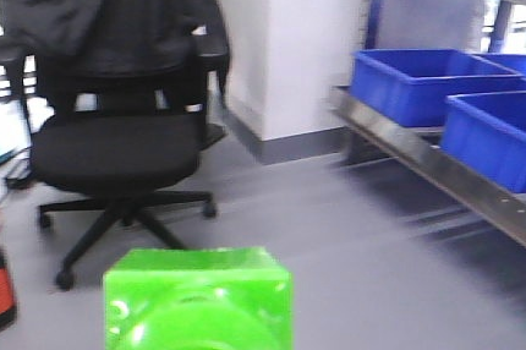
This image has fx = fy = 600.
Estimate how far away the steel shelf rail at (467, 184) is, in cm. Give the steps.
Real span ≈ 8.8 cm
Opposite edges: (457, 200), (476, 173)
Span in pixels = √((476 - 457)² + (200 - 173)²) = 33 px
Depth = focal length × real span / span in pixels = 600 × 8.8 / 33 = 160.0 cm
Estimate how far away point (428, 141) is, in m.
1.861
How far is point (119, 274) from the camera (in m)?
0.105
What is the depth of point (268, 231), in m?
2.079
